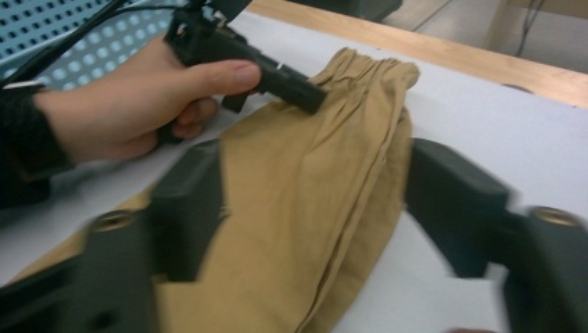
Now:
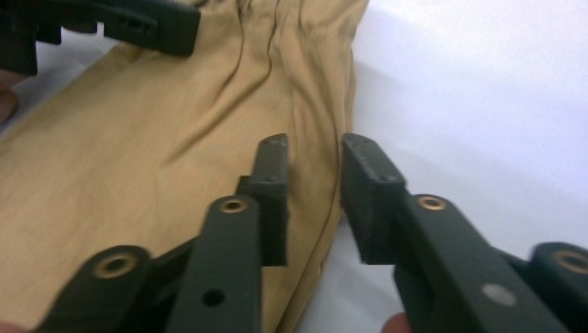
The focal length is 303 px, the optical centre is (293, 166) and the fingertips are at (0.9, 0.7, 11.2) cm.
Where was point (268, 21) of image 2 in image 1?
[364, 89]
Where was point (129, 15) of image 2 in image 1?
[298, 91]
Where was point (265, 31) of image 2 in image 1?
[361, 94]
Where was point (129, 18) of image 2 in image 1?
[298, 92]
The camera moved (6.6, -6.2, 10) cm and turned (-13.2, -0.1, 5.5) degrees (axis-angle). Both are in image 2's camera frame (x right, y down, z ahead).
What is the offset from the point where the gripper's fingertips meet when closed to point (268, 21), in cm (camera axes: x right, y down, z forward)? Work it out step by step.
Same point in image 1: (364, 89)
Lens distortion: small
Without the rotation = (364, 89) rotated by (13.2, 0.1, -5.5) degrees = (359, 1)
Shift in x = 359 - 268 = 91 px
Pixels from centre = 359 - 293 = 66 px
Depth = (focal length * move right - pixels from centre * move ahead) / shift = (303 * 6.6 - 66 * 10) / 91 = (1999.8 - 660) / 91 = 1339.8 / 91 = 14.7 cm
Right of the camera = (x - centre x) * depth / focal length = (268 - 293) * 14.7 / 303 = -1.2 cm
Down from the camera = (y - centre y) * depth / focal length = (21 - 166) * 14.7 / 303 = -7.0 cm
From the fingertips = (right, down, depth) - fingertips = (-1.2, -7.0, 14.7) - (0.9, 0.7, 11.2) = (-2.1, -7.7, 3.5) cm
Would the fingertips close on that exact spot? no
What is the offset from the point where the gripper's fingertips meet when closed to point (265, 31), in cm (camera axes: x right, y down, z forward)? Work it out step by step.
Same point in image 1: (361, 94)
Lens distortion: small
Without the rotation = (361, 94) rotated by (13.2, 0.1, -5.5) degrees = (356, 7)
Shift in x = 356 - 265 = 91 px
Pixels from centre = 356 - 293 = 63 px
Depth = (focal length * move right - pixels from centre * move ahead) / shift = (303 * 6.6 - 63 * 10) / 91 = (1999.8 - 630) / 91 = 1369.8 / 91 = 15.1 cm
Right of the camera = (x - centre x) * depth / focal length = (265 - 293) * 15.1 / 303 = -1.4 cm
Down from the camera = (y - centre y) * depth / focal length = (31 - 166) * 15.1 / 303 = -6.7 cm
From the fingertips = (right, down, depth) - fingertips = (-1.4, -6.7, 15.1) - (0.9, 0.7, 11.2) = (-2.3, -7.4, 3.9) cm
Would the fingertips close on that exact spot? no
